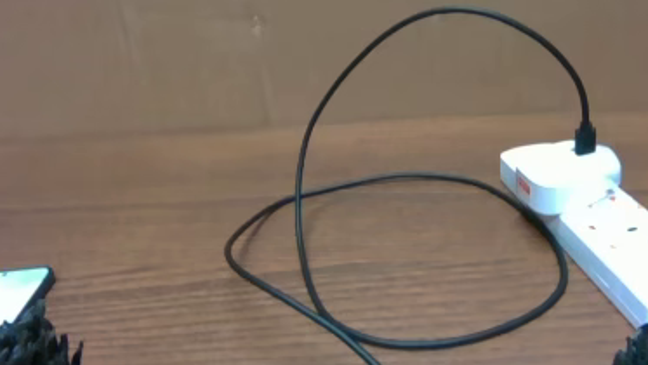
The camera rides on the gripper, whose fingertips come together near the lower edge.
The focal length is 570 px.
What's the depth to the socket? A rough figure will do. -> Approximately 359 mm
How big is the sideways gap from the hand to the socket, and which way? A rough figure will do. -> Right: 169 mm
